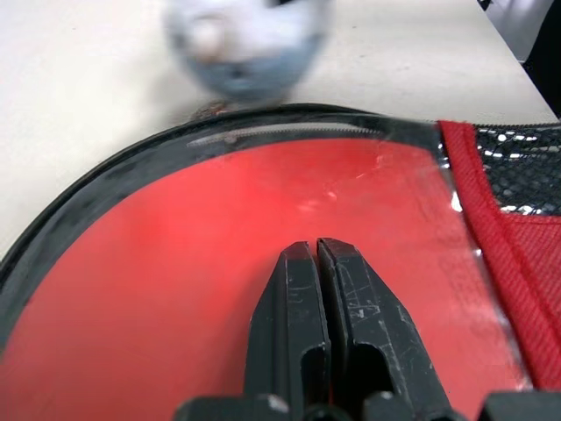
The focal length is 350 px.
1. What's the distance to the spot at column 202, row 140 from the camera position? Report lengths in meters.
~0.140 meters
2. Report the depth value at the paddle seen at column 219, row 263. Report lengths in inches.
~4.2 inches
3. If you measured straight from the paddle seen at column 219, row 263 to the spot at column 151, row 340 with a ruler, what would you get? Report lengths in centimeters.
~2.9 centimeters
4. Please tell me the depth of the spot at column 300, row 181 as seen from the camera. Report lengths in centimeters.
~12.6 centimeters
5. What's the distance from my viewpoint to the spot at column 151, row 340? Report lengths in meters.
~0.095 meters
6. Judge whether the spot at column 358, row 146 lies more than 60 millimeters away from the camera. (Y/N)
Y
